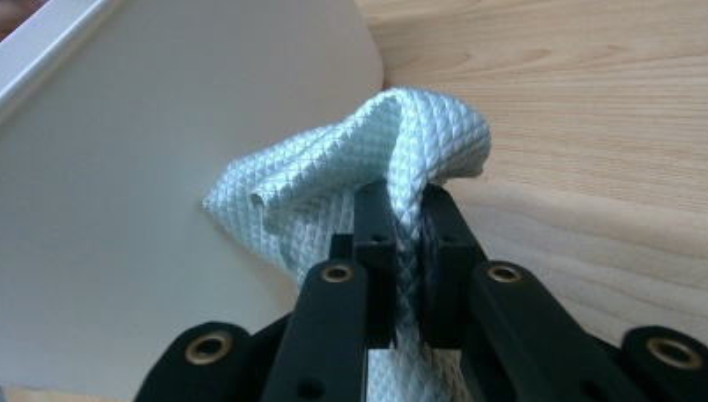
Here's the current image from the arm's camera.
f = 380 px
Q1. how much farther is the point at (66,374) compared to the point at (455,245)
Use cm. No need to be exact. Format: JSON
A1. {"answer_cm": 5}

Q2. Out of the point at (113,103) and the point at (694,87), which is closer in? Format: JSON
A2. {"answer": "point at (113,103)"}

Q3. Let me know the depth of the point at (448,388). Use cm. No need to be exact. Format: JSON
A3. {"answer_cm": 9}

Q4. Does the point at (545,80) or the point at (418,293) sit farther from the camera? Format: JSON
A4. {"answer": "point at (545,80)"}

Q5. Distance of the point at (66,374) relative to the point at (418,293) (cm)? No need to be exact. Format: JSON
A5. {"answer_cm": 12}

